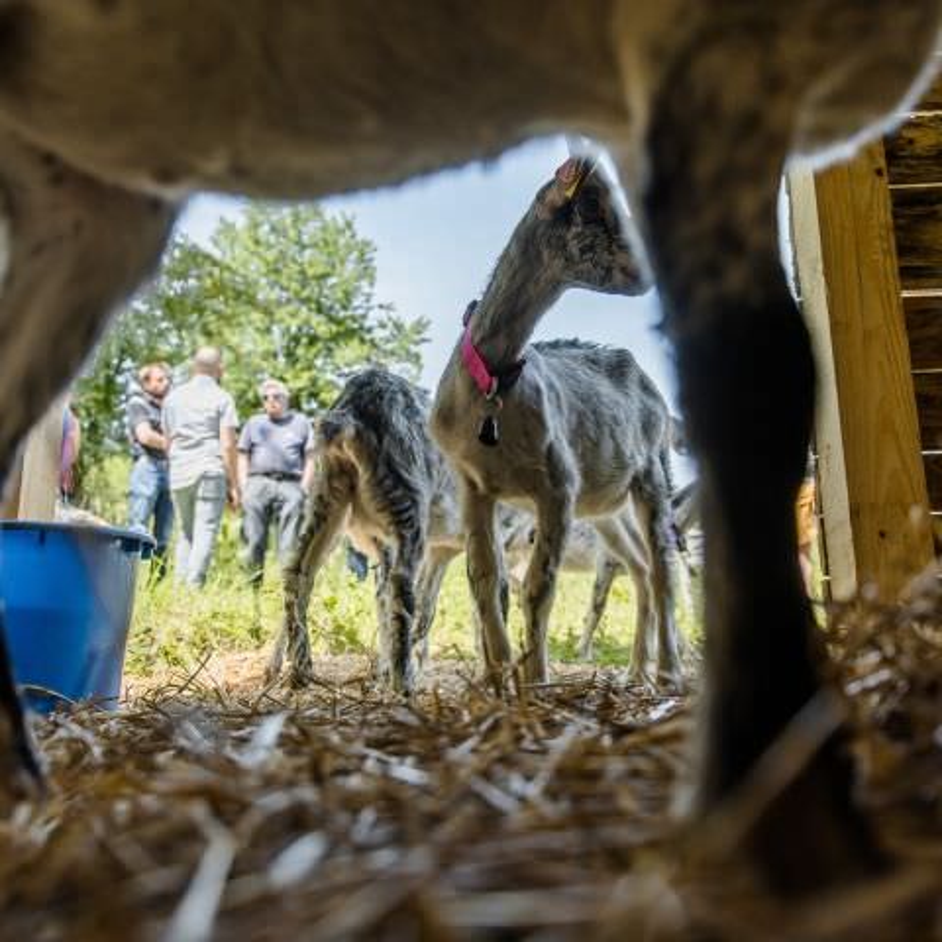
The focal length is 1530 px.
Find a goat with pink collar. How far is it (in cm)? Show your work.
Location: (556, 418)
Edge pixels: (544, 678), (560, 167)
Span in the image = √((560 - 544)² + (678 - 167)²) = 511 px
Physical span ≈ 94.2 cm
Depth = focal length × physical span / span in the image = 1530 × 94.2 / 511 = 282.0 cm
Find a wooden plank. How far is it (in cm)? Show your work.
Location: (862, 375)
Edge pixels: (842, 167), (882, 595)
Span in the image = √((882 - 842)² + (595 - 167)²) = 430 px
Physical span ≈ 65.4 cm
Depth = focal length × physical span / span in the image = 1530 × 65.4 / 430 = 232.7 cm
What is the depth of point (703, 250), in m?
1.44
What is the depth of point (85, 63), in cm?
156.5
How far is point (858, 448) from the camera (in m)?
2.31
